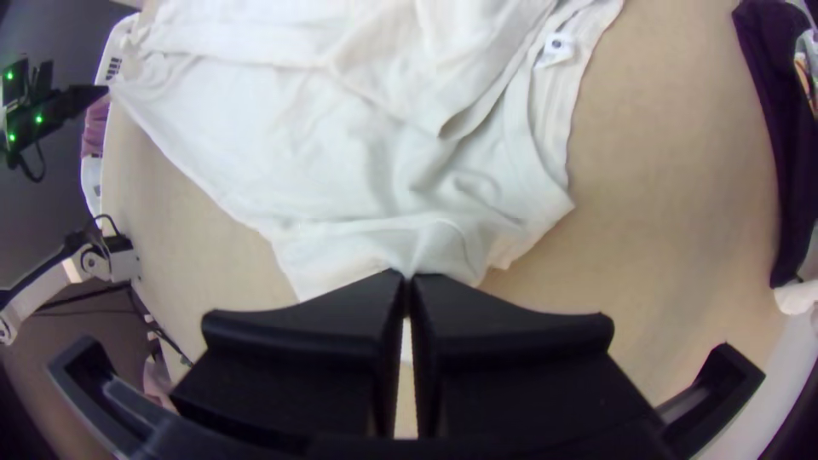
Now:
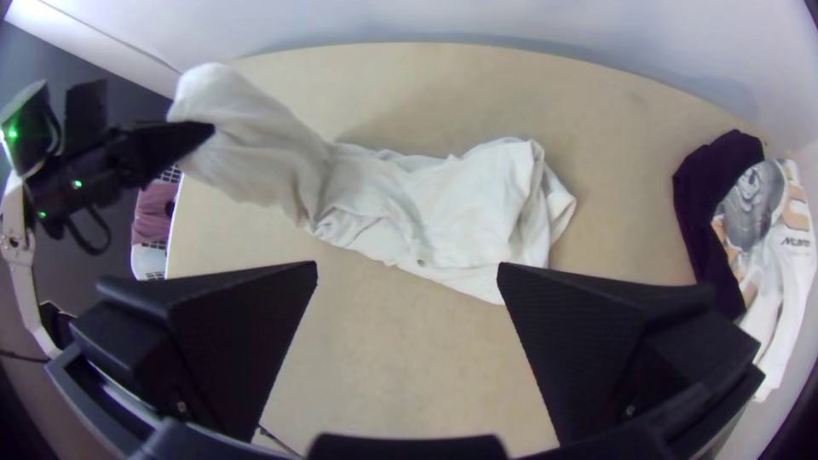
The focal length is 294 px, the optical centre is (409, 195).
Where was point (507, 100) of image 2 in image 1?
out of view
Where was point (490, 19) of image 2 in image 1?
out of view
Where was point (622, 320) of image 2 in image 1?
on the gripper
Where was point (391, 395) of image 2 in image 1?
hidden
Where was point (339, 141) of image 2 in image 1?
out of view
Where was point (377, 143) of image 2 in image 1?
out of view
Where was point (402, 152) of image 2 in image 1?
out of view
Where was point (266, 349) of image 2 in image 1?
on the gripper
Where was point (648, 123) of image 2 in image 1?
out of view
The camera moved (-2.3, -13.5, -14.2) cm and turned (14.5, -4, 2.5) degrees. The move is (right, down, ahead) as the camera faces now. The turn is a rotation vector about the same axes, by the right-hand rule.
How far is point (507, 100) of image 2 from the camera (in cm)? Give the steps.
Match in image 1: out of view, so can't triangulate
Depth by eye ~ 34.5 cm
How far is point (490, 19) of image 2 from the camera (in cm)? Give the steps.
Match in image 1: out of view, so can't triangulate
Depth by eye ~ 36.0 cm
